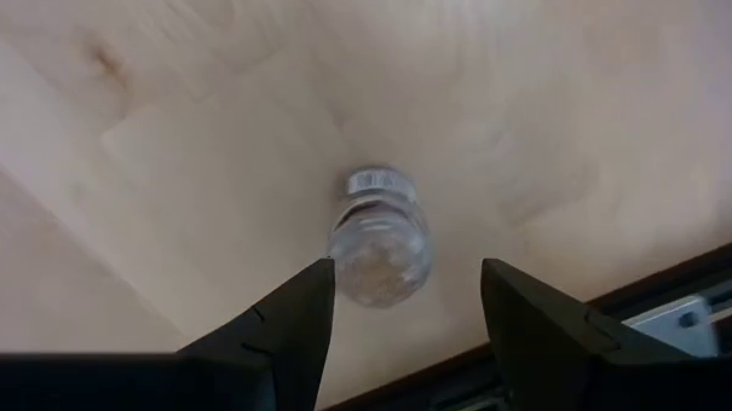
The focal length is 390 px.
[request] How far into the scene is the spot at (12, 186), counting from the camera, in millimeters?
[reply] 177 millimeters
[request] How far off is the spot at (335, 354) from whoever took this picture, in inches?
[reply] 8.9 inches
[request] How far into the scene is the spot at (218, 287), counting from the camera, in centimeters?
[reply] 20.4 centimeters
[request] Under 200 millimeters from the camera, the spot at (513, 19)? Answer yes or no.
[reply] yes
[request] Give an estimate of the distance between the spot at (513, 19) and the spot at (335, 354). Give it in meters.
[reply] 0.191 meters
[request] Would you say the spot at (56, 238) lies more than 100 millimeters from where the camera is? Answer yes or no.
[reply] yes
